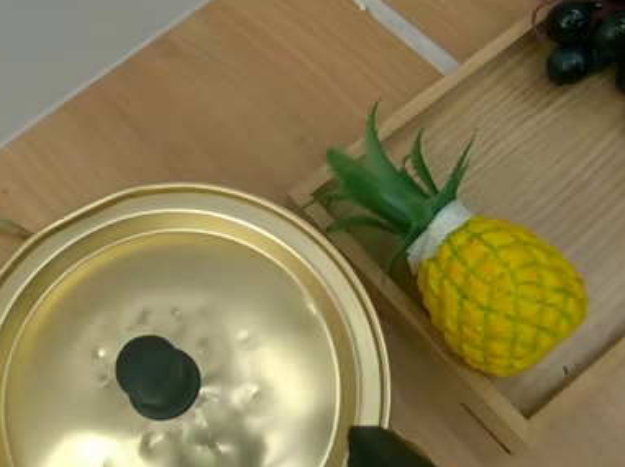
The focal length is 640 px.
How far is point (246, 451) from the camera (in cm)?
23.2
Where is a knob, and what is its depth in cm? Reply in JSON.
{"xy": [158, 376], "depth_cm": 21.8}
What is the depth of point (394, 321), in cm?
31.1
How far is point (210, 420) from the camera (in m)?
0.235
